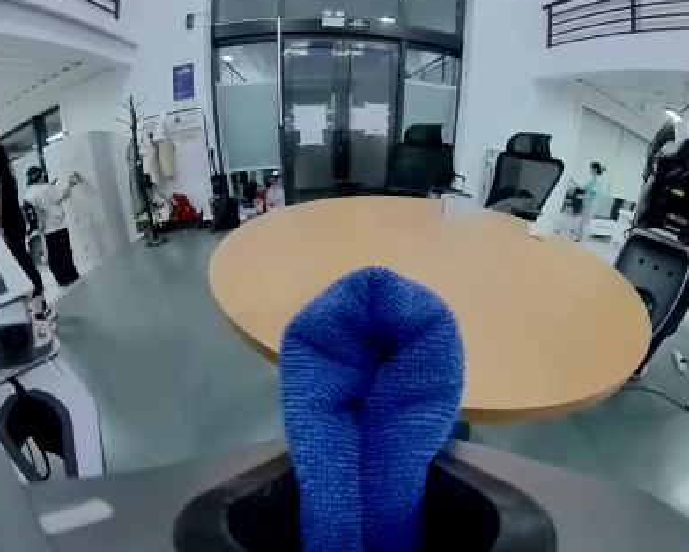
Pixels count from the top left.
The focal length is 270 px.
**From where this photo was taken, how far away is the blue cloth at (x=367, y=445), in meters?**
Looks like 0.067 m.

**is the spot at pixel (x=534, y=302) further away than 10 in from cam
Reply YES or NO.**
YES

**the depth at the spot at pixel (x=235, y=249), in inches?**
21.2 in or so.

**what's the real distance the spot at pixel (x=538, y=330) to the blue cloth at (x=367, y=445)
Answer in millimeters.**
Somewhere around 345 mm.

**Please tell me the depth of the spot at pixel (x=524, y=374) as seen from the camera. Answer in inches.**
Roughly 9.2 in from the viewpoint.

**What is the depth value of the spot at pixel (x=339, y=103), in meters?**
The camera is 3.449 m from the spot at pixel (x=339, y=103).

